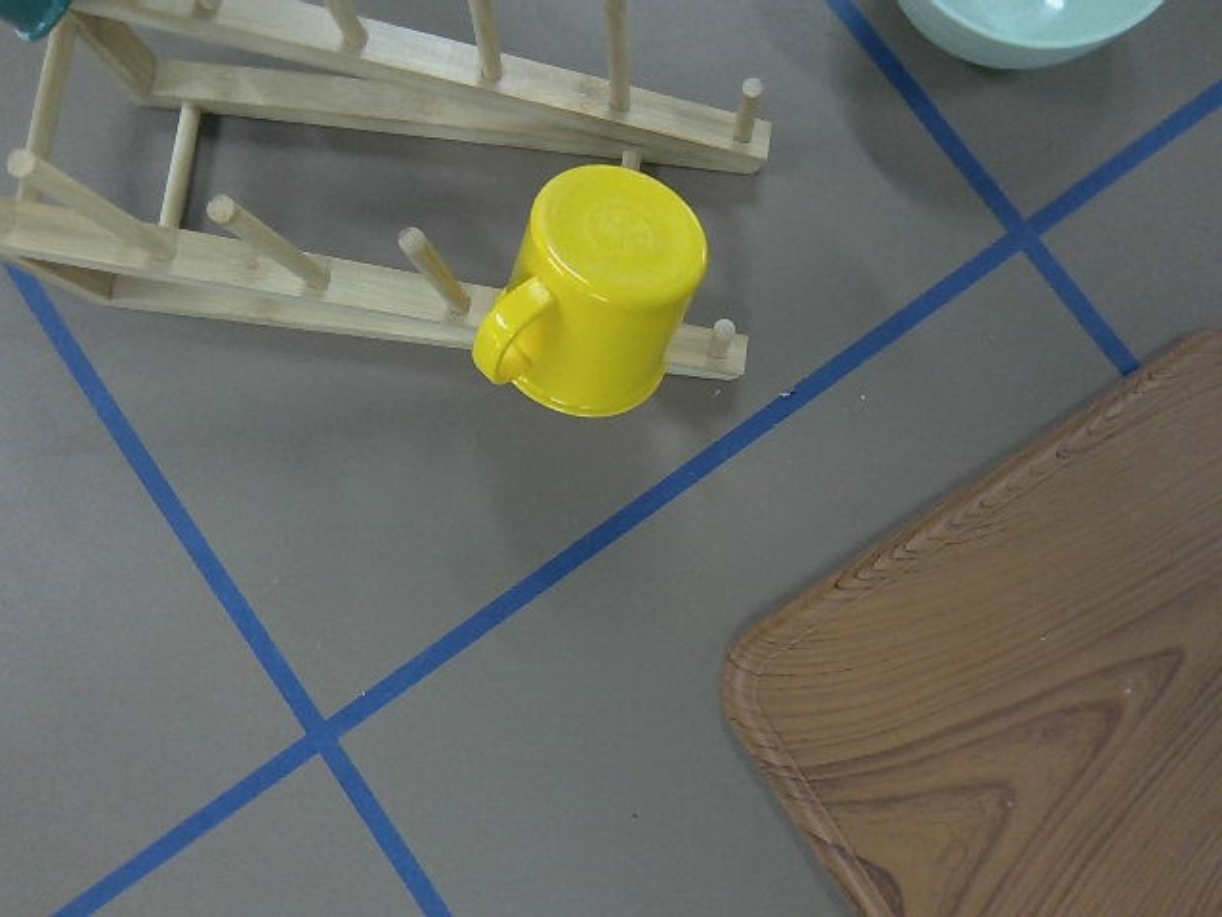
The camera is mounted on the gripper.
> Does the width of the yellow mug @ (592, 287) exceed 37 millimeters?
Yes.
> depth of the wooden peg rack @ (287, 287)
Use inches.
Roughly 13.9 inches from the viewpoint.
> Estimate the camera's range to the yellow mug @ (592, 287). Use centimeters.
Depth: 30.1 centimeters.
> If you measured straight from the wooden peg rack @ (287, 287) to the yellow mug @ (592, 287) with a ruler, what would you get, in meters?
Somewhere around 0.133 meters.
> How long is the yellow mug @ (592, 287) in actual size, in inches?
It's 3.7 inches long.
